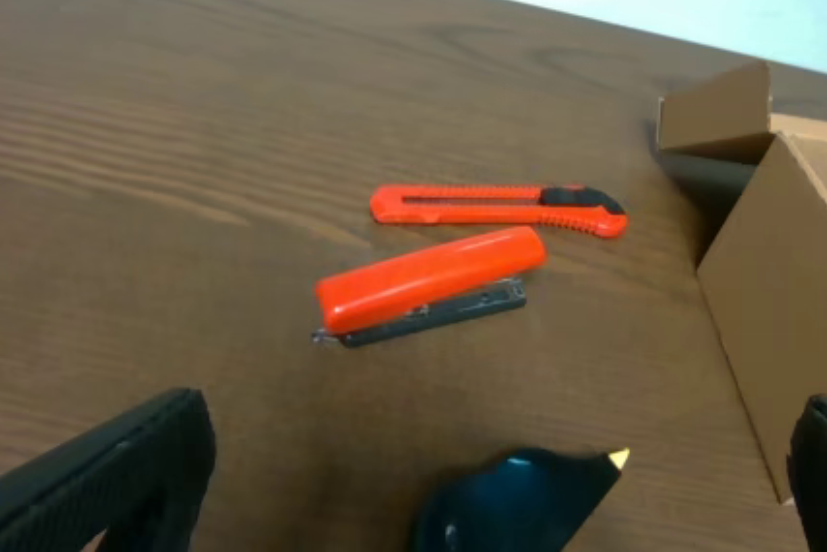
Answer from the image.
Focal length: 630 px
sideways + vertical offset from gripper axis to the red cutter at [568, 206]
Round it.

right by 4 centimeters / down by 9 centimeters

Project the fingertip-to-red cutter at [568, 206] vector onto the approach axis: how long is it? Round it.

approx. 25 centimeters

